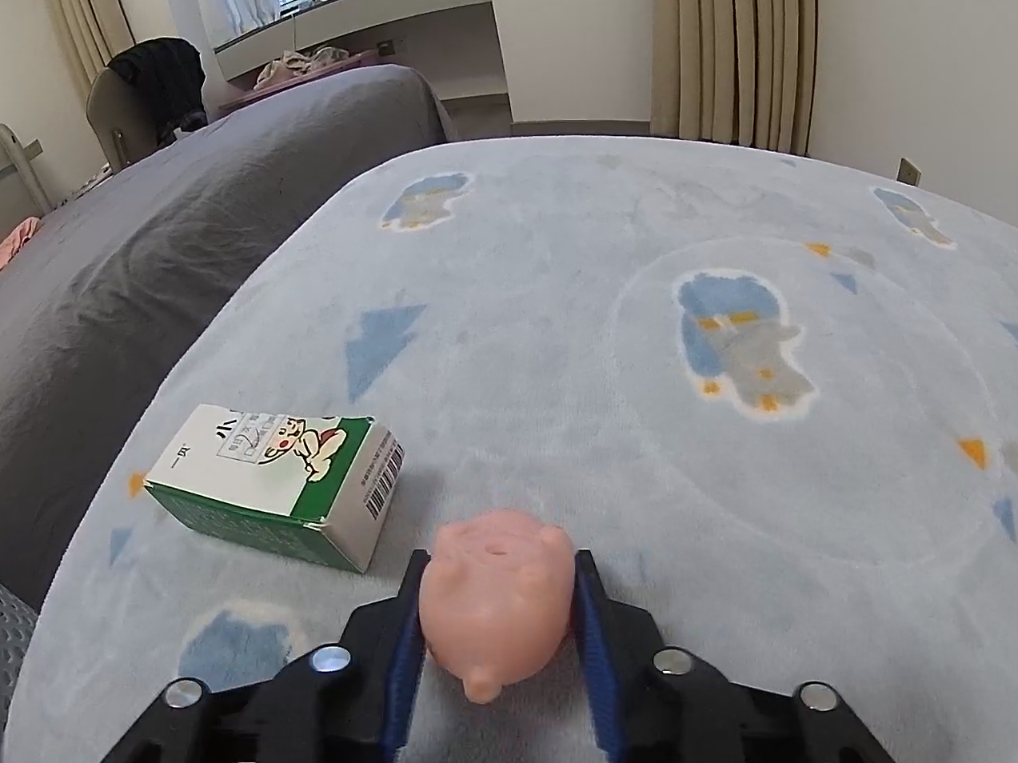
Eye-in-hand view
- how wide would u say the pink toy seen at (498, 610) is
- ~3.1 centimetres
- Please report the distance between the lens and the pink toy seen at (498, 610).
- ~9.0 centimetres
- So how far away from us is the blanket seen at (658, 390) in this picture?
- ~16.1 centimetres
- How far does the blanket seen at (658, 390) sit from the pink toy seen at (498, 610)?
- ~10.3 centimetres
